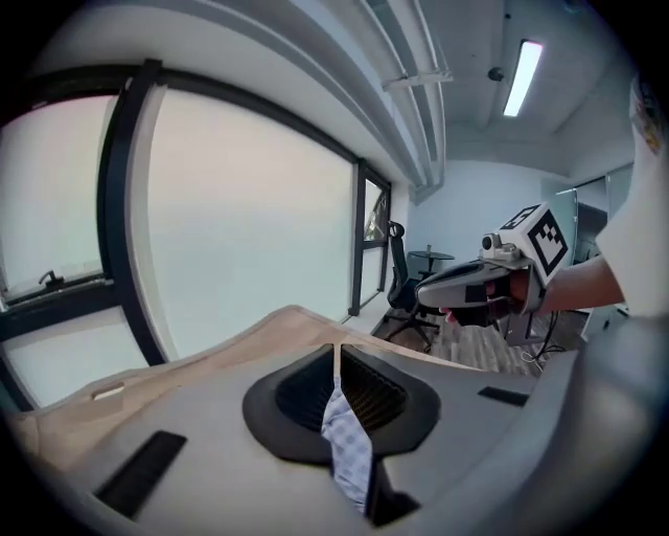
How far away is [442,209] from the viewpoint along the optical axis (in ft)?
8.267

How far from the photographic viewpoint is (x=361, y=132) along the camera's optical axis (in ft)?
3.177

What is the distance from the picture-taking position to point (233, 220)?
2.328ft

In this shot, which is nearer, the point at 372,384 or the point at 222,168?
the point at 372,384

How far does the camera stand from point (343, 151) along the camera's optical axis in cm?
122.3

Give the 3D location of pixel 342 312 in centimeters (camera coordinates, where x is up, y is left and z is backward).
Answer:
(-50.7, -7.2, -174.5)

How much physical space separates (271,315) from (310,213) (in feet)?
2.747

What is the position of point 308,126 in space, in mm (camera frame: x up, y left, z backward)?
(992, 189, -876)

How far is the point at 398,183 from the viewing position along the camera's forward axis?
7.142 feet

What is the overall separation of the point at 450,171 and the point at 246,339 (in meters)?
3.719

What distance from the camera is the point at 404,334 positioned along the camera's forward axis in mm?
1628

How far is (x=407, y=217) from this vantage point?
2.226m

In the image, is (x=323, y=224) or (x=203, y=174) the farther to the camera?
(x=323, y=224)

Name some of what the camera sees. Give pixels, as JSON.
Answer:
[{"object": "check cloth", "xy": [348, 447]}]

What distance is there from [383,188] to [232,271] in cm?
222.7

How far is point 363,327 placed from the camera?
1.670 meters

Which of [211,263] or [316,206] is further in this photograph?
[316,206]

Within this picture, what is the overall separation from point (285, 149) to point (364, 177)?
0.930 m
